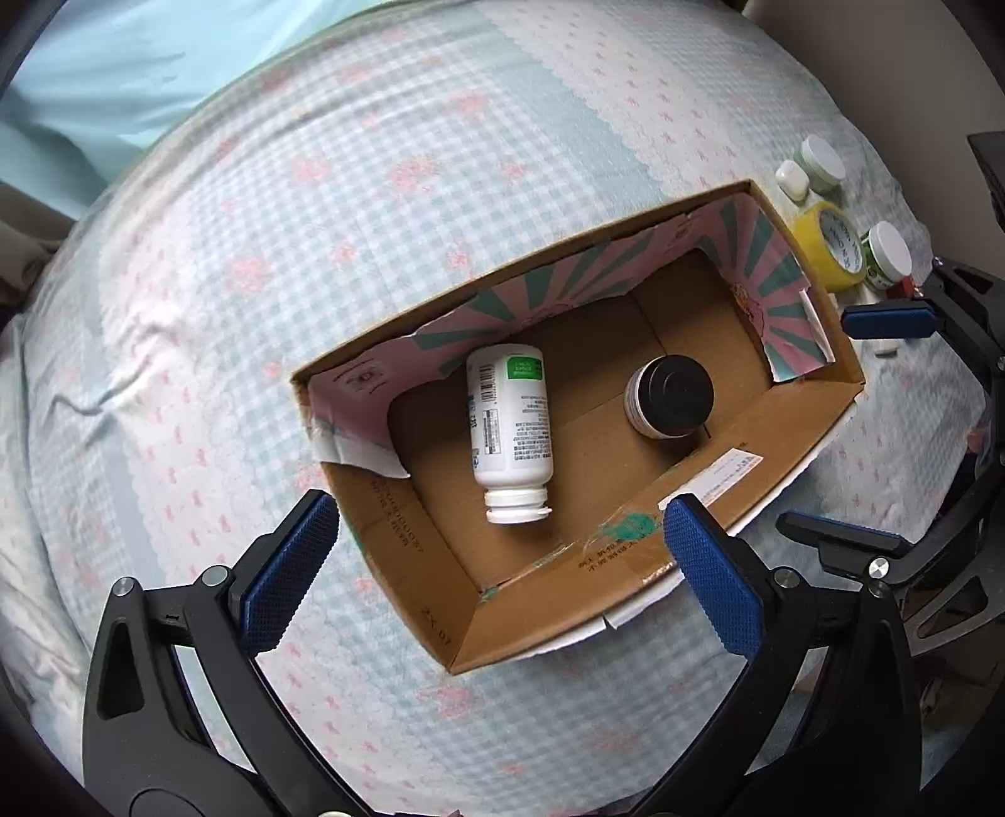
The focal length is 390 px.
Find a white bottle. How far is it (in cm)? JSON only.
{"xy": [510, 423], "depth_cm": 23.0}
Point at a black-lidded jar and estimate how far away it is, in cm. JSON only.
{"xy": [669, 396], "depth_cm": 22.6}
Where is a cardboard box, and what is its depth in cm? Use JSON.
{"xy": [553, 604], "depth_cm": 18.1}
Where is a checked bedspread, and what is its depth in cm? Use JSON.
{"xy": [377, 189], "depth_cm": 28.4}
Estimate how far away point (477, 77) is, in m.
0.30
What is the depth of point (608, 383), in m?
0.27
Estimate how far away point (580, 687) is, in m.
0.24
